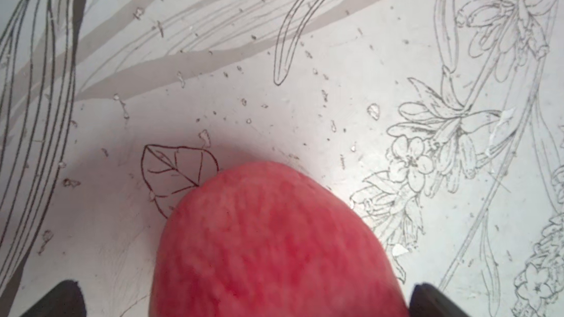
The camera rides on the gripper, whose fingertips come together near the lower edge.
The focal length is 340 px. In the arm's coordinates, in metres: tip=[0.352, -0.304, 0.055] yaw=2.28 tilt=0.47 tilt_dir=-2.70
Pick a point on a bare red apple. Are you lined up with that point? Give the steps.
Bare red apple: pixel (278, 285)
Going straight down, the gripper lands at: (248, 302)
Gap right in the picture ≈ 0.004 m
Gap up in the picture ≈ 0.015 m
Picture right, in the arm's axes = (cos(yaw), sin(yaw)) = (cos(2.28), sin(2.28)) = (-0.651, 0.759)
Picture up, in the arm's axes = (-sin(yaw), cos(yaw)) = (-0.759, -0.651)
Move = gap right × picture right + gap up × picture up = 0.004 × (-0.651, 0.759) + 0.015 × (-0.759, -0.651) = (-0.014, -0.007) m
Goal = tip + move = (0.352, -0.304) + (-0.014, -0.007) = (0.338, -0.311) m
Distance to move = √((-0.014)² + (-0.007)²) = 0.016 m
Lined up (within 0.02 m)? 0.016 < 0.02, so yes
